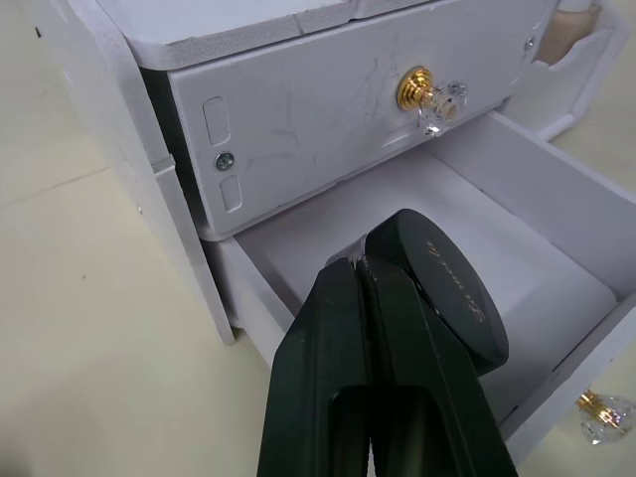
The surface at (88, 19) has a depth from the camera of 7.7 cm.
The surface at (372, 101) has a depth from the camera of 11.8 cm.
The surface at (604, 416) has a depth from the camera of 13.4 cm.
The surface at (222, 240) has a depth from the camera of 12.3 cm.
